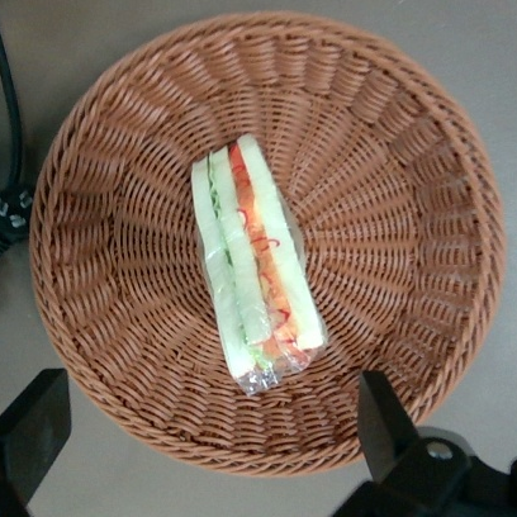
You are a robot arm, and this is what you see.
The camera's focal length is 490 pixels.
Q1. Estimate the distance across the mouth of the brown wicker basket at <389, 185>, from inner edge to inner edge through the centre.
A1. around 271mm

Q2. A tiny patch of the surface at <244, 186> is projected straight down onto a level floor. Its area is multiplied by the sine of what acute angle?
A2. around 43 degrees

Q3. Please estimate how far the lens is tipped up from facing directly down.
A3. around 12 degrees

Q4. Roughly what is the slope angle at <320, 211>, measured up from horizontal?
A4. around 5 degrees

